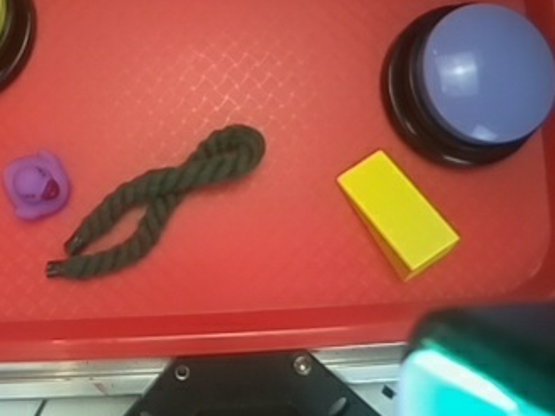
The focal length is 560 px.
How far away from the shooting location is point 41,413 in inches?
10.79

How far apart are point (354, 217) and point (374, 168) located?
0.03 meters

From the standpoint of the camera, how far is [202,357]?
0.27m

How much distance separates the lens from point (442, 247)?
0.28 metres

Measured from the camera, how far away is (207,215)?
0.29 meters

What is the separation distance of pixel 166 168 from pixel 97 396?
124 millimetres

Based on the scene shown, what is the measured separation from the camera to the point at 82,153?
285 millimetres

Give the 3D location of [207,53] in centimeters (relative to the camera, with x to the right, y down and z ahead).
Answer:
(-3.7, -8.4, 29.8)

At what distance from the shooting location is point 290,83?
304 mm

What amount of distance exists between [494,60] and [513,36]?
1.6 centimetres

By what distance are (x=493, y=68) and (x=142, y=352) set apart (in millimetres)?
220

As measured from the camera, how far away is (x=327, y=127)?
1.000 ft

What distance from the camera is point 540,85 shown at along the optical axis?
0.28 metres

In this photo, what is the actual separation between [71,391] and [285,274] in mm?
126

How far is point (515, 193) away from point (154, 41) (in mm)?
212

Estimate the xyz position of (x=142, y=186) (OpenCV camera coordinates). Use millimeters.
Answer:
(-69, -11, 283)

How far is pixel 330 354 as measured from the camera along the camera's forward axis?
0.973ft

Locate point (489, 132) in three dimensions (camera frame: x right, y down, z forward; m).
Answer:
(0.102, -0.036, 0.280)
